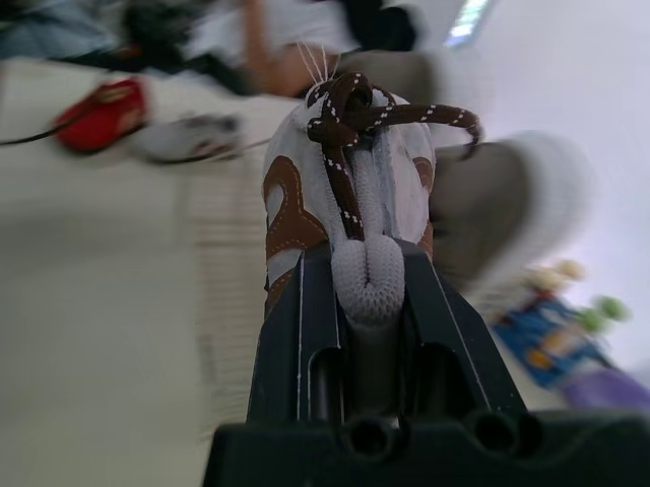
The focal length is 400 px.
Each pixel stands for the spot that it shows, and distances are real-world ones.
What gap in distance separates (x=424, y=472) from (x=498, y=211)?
0.210 meters

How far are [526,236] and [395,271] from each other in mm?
200

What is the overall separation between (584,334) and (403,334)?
0.534m

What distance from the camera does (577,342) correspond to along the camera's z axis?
0.490 m

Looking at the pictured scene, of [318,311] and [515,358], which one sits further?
[515,358]

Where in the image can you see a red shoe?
[96,116]

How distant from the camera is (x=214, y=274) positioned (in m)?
0.476

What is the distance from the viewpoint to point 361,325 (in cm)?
6.8

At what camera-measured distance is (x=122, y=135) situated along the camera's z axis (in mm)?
569

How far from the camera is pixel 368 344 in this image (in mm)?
69

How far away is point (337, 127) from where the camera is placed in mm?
89

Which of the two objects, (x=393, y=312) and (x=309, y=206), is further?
(x=309, y=206)

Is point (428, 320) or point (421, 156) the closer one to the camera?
point (428, 320)

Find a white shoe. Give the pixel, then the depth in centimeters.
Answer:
[194, 137], 56.9 centimeters

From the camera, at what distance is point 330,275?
73mm

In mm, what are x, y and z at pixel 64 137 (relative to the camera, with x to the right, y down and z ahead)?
(-338, -134, 506)

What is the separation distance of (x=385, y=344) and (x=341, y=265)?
0.016m

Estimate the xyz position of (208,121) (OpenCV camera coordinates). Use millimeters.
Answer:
(-174, -178, 585)

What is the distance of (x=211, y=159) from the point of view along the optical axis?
62.4 centimetres
